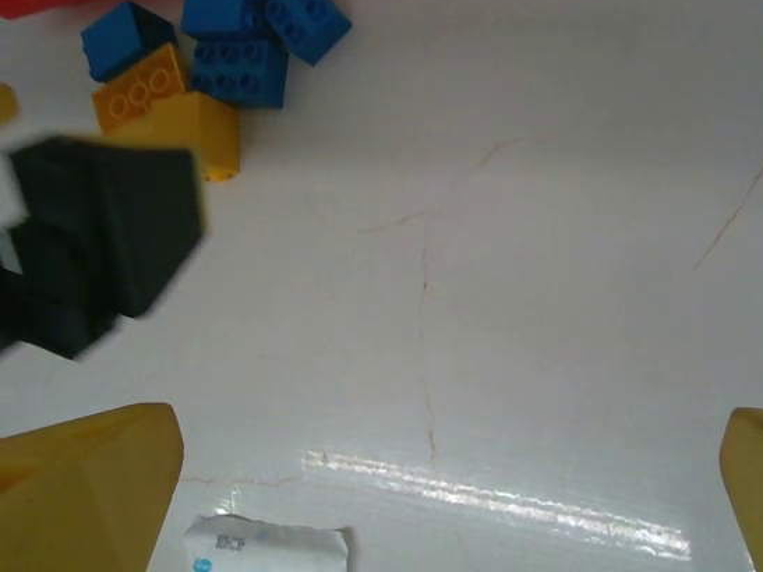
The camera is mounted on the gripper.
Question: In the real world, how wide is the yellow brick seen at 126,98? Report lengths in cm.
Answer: 3 cm

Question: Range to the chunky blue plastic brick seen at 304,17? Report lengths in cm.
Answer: 28 cm

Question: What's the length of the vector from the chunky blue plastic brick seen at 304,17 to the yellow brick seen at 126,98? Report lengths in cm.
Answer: 12 cm

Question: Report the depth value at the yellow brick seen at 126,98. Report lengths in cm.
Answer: 31 cm

